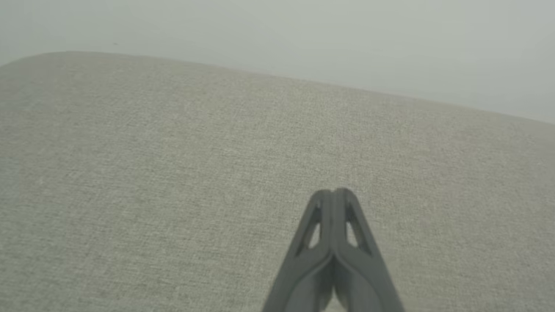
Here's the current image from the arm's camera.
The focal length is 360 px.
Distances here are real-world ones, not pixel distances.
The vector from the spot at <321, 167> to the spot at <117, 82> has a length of 25 centimetres.
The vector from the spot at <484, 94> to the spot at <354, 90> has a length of 31 centimetres.
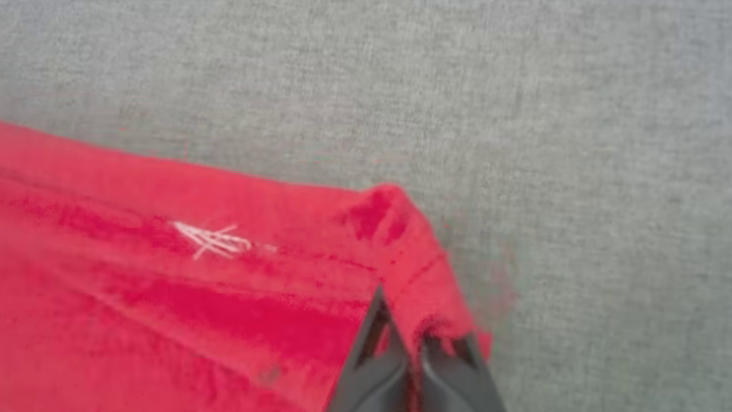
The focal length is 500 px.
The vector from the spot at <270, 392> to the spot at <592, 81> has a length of 13 centimetres.
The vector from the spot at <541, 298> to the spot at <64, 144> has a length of 17 centimetres.
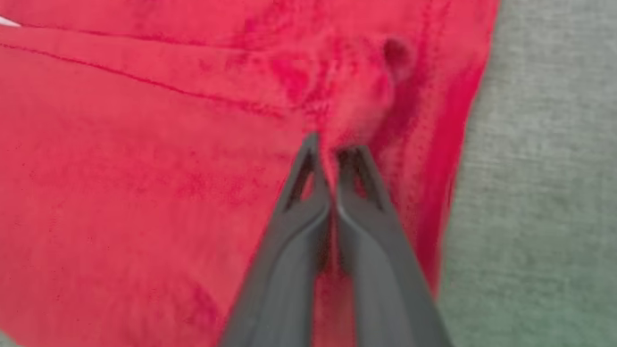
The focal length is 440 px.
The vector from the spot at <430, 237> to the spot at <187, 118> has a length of 7 centimetres.
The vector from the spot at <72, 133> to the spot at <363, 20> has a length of 9 centimetres.
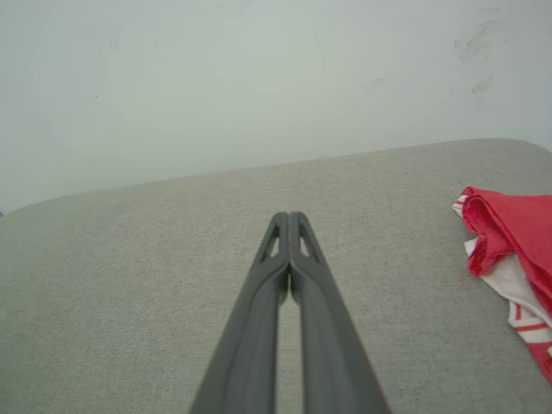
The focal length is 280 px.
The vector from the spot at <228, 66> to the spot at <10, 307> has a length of 55 centimetres.
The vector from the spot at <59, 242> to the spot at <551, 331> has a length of 59 centimetres.
